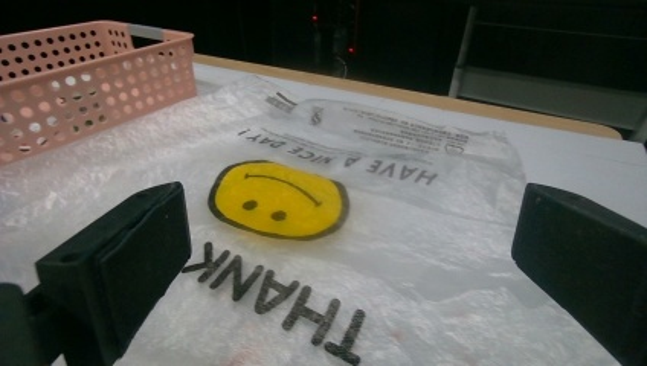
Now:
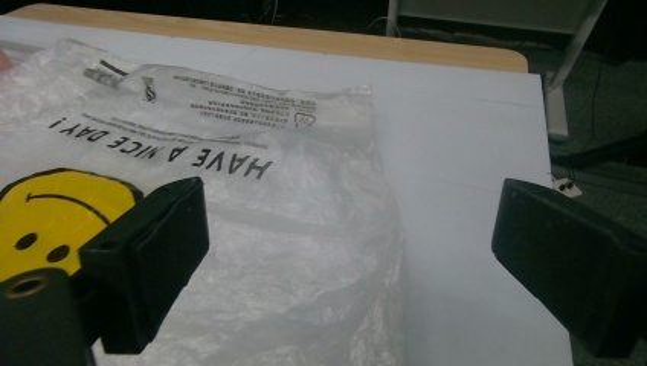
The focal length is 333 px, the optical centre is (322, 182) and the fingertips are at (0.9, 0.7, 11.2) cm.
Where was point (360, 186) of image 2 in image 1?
[515, 198]
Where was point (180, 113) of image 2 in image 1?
[341, 136]
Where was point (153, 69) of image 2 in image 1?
[322, 102]
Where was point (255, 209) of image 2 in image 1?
[429, 205]
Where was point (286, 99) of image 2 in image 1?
[443, 132]
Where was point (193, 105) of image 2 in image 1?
[355, 131]
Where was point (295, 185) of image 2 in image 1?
[461, 191]
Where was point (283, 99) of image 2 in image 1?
[440, 132]
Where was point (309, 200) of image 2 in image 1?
[474, 203]
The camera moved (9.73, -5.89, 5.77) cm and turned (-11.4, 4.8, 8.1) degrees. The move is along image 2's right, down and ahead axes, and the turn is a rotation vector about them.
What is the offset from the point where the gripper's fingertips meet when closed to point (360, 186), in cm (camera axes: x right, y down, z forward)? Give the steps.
Same point in image 1: (515, 198)
Lens distortion: small
With the camera's turn undone = (515, 198) rotated by (11.4, -4.8, -8.1) degrees = (478, 107)
Shift in x = 478 - 360 = 118 px
Pixels from centre = 478 - 322 = 156 px
Depth = (focal length · move right - pixels from centre · move ahead) / shift = (333 · 9.73 - 156 · 5.77) / 118 = (3240.09 - 900.12) / 118 = 2339.97 / 118 = 19.8 cm
Right of the camera = (x - centre x) · depth / focal length = (360 - 322) · 19.8 / 333 = 2.3 cm
Down from the camera = (y - centre y) · depth / focal length = (186 - 182) · 19.8 / 333 = 0.2 cm
Offset = (right, down, depth) - fingertips = (2.3, 0.2, 19.8) - (0.9, 0.7, 11.2) = (1.4, -0.5, 8.6) cm
Between the fingers? no
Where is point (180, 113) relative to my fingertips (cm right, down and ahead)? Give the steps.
Same point in image 1: (341, 136)
Lens distortion: small
With the camera's turn undone = (341, 136) rotated by (11.4, -4.8, -8.1) degrees = (301, 65)
Shift in x = 301 - 180 = 121 px
Pixels from centre = 301 - 322 = -21 px
Depth = (focal length · move right - pixels from centre · move ahead) / shift = (333 · 9.73 - (-21) · 5.77) / 121 = (3240.09 - (-121.17)) / 121 = 3361.26 / 121 = 27.8 cm
Right of the camera = (x - centre x) · depth / focal length = (180 - 322) · 27.8 / 333 = -11.9 cm
Down from the camera = (y - centre y) · depth / focal length = (113 - 182) · 27.8 / 333 = -5.8 cm
Offset = (right, down, depth) - fingertips = (-11.9, -5.8, 27.8) - (0.9, 0.7, 11.2) = (-12.8, -6.5, 16.6) cm
Between the fingers? no
